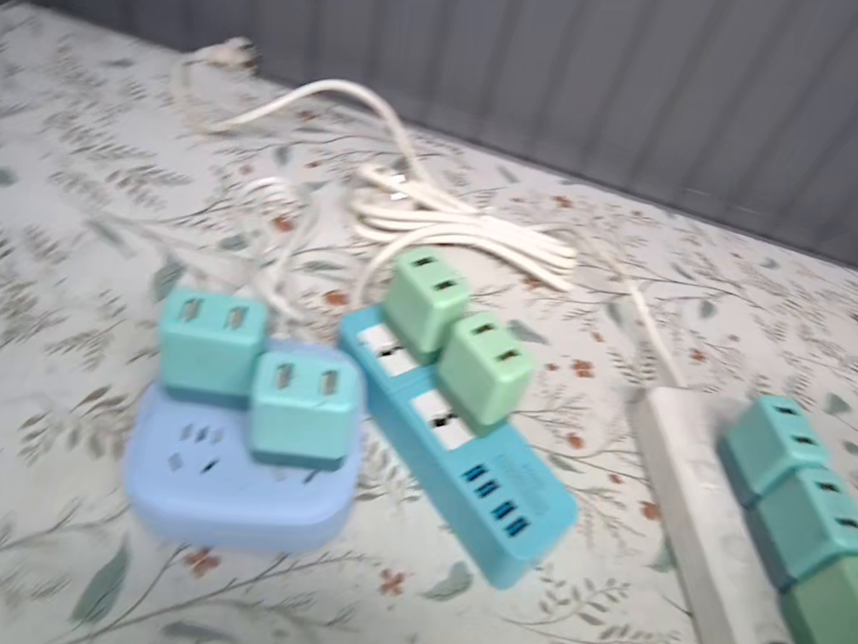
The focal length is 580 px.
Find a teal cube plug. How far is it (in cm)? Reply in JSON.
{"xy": [214, 328], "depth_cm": 23.5}
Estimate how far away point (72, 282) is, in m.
0.323
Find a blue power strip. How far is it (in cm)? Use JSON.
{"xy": [504, 503], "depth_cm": 27.7}
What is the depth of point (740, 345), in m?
0.466
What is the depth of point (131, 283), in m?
0.335
